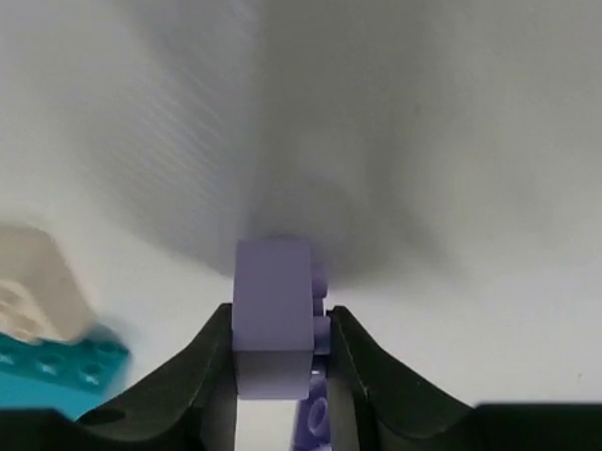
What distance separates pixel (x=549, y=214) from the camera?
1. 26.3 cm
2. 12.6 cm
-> 2
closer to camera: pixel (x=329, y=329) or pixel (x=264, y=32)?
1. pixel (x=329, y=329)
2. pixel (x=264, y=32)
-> 2
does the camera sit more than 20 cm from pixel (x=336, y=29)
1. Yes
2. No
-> 2
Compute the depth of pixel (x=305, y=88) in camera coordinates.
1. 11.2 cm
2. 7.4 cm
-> 1
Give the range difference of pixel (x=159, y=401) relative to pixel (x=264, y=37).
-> -2.4 cm
